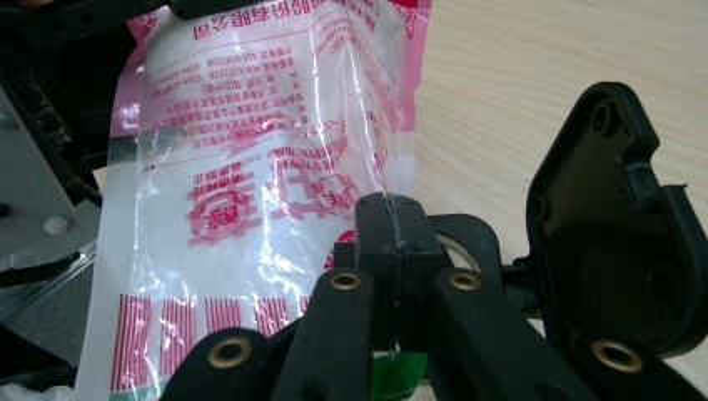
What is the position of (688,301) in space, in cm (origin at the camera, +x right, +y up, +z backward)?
(6.6, -2.0, -7.1)

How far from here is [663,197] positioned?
0.076 meters

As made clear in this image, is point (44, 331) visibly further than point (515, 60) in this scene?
Yes

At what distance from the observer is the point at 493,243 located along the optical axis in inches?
6.47

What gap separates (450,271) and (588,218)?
0.062 m

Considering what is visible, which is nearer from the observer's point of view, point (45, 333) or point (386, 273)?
point (386, 273)

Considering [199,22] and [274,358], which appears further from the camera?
[199,22]

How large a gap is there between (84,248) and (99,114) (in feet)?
4.796

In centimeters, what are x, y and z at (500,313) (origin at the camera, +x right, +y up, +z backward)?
(2.5, -2.0, -6.2)

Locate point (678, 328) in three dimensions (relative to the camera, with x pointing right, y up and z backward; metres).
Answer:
(0.067, -0.026, -0.074)

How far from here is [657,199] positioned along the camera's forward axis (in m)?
0.077

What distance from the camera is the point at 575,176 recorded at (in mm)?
118

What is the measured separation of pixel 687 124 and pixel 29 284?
1771 millimetres

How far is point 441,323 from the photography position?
0.225ft

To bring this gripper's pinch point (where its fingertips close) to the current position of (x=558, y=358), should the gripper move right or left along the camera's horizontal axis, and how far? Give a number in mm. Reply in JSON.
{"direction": "right", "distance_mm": 21}

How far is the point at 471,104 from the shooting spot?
0.323m

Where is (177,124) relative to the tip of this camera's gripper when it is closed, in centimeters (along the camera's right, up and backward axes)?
(-7.9, 3.7, -3.1)

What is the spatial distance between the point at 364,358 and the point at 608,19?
1.352ft

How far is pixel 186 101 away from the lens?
14.5cm

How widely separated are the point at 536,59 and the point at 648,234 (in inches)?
11.86

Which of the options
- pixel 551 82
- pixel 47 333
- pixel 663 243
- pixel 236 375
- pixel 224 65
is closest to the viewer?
pixel 236 375

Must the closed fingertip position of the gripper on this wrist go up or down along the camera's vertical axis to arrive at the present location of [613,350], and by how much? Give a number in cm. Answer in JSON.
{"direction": "down", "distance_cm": 1.7}

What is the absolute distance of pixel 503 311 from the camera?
0.206 ft

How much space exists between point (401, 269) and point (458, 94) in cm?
29.1

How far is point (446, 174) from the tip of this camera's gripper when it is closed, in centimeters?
19.1

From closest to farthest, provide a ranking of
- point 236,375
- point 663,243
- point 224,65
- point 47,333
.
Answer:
point 236,375 < point 663,243 < point 224,65 < point 47,333

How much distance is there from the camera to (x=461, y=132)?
0.309 metres
